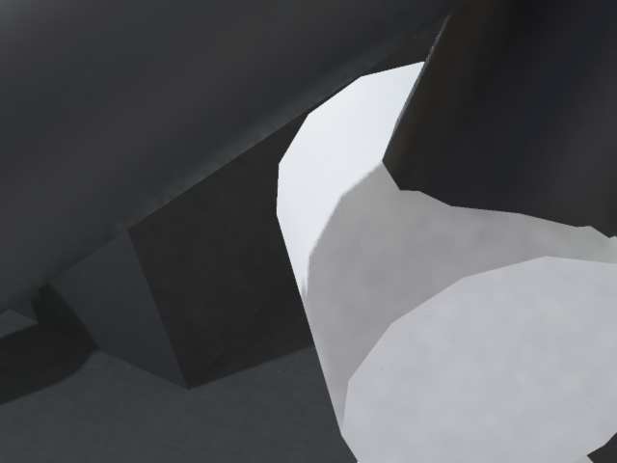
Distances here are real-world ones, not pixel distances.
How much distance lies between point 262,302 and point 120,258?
125mm

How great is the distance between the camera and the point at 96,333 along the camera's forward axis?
22.42 inches

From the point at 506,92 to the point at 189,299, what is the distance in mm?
314

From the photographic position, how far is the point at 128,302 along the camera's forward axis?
51.7cm

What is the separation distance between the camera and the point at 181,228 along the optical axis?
1.646 ft

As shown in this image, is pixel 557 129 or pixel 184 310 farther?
pixel 184 310

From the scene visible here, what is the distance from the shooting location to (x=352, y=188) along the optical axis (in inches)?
11.30

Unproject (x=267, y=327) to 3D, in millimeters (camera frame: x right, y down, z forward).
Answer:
(-25, 60, 574)

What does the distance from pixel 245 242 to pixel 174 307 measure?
6.5cm

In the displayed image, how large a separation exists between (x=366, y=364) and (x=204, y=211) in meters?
0.278

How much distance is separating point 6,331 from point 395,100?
396 millimetres

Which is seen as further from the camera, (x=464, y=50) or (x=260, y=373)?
(x=260, y=373)

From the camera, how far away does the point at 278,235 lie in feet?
1.913

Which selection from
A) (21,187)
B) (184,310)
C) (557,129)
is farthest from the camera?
(184,310)

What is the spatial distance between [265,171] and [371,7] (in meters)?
0.376

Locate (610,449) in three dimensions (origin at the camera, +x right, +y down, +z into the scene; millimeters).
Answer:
(153, 110, 467)

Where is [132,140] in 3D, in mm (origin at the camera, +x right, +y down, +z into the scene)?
(-34, -17, 176)

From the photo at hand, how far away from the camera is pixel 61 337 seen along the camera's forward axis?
0.598m

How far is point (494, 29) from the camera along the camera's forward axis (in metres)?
0.243

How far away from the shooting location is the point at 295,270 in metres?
0.320

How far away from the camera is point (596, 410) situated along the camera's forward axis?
284mm

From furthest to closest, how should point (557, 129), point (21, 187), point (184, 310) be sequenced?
1. point (184, 310)
2. point (557, 129)
3. point (21, 187)
